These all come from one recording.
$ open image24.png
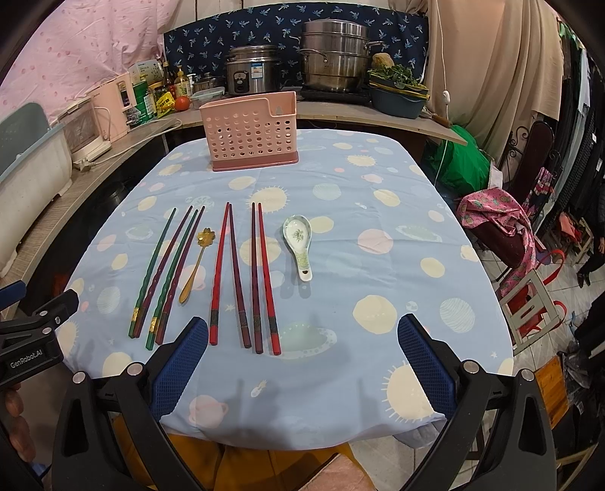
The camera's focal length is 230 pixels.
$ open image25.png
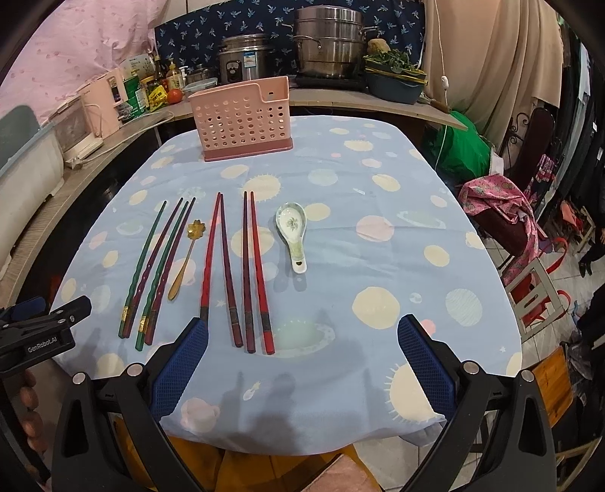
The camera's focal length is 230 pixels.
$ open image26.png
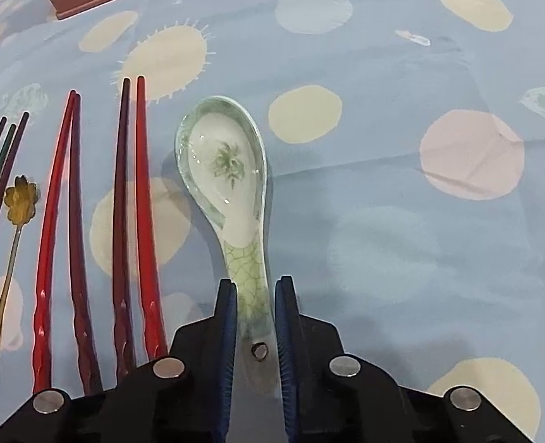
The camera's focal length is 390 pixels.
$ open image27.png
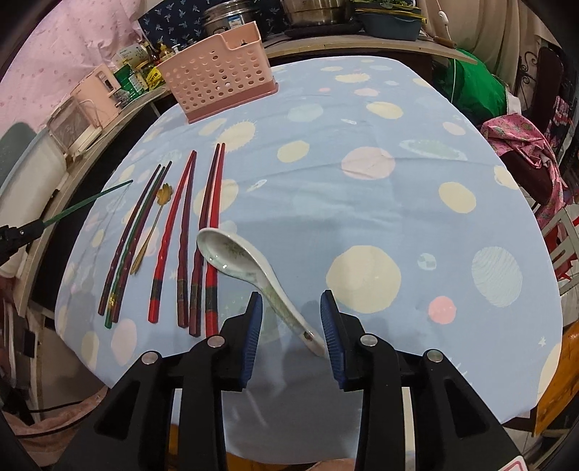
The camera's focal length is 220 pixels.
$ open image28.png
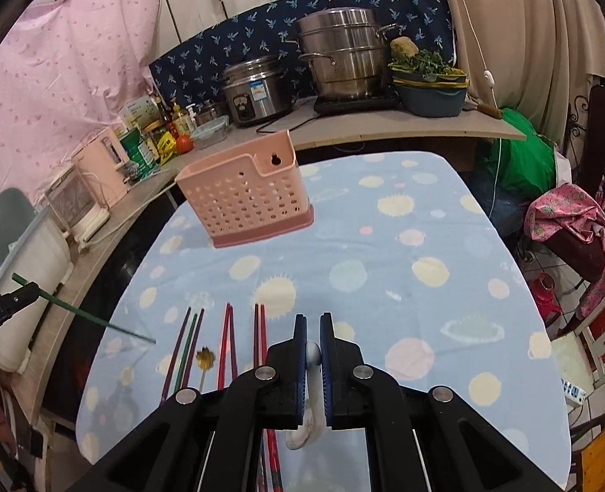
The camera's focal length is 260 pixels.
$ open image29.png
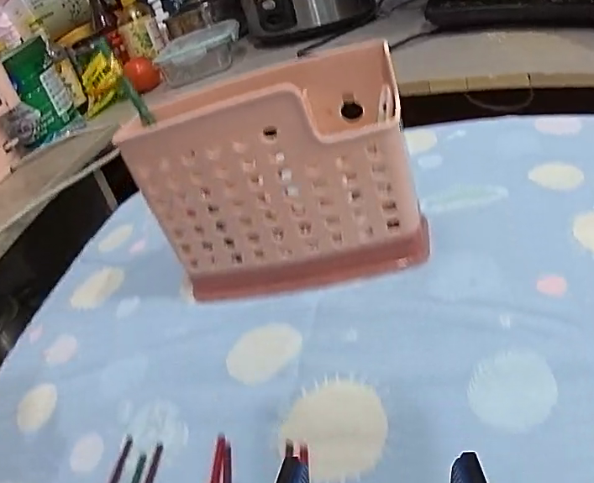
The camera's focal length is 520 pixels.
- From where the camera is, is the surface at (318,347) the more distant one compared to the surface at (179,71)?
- no
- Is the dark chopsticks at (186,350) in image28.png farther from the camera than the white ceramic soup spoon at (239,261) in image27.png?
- yes
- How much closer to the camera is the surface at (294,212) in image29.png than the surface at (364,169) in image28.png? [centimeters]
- 16.1 centimeters
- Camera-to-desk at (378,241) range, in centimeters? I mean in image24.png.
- 30.3 centimeters
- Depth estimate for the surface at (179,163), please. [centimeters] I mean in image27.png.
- 27.9 centimeters
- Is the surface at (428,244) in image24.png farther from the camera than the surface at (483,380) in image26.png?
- yes
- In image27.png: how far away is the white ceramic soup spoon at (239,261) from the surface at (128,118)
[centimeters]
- 63.9 centimeters
